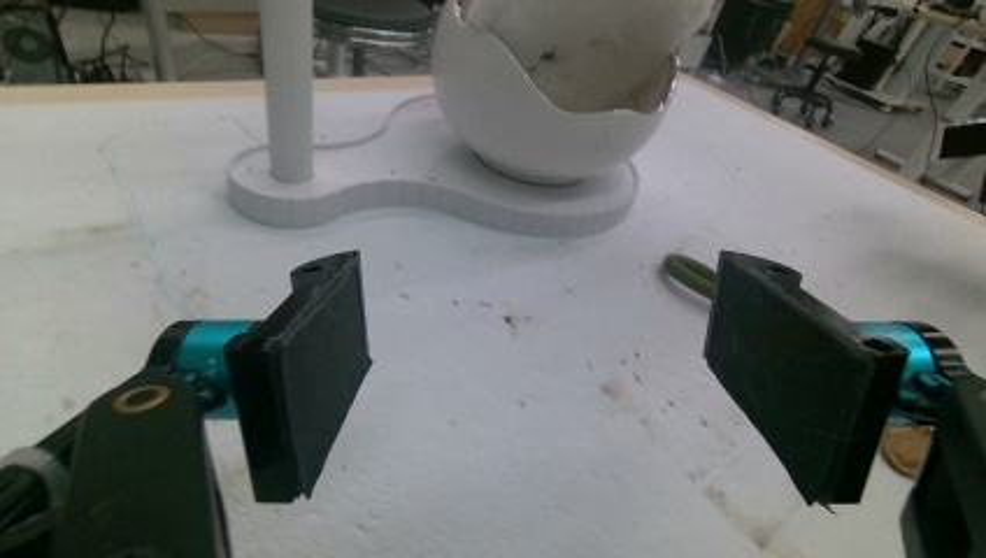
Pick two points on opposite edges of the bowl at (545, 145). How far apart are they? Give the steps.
Actual size ≈ 12.1 cm
Edge pixels: (434, 76), (655, 131)
Apparent size = sqrt((655 - 434)^2 + (131 - 76)^2) = 228 px
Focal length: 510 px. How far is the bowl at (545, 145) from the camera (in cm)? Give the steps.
Depth = focal length * actual size / apparent size = 510 * 12.1 / 228 = 27.1 cm
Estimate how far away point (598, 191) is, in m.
0.308
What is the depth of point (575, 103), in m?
0.285
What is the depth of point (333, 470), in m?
0.151
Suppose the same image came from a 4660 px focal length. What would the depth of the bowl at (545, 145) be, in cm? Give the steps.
Depth = focal length * actual size / apparent size = 4660 * 12.1 / 228 = 247.3 cm
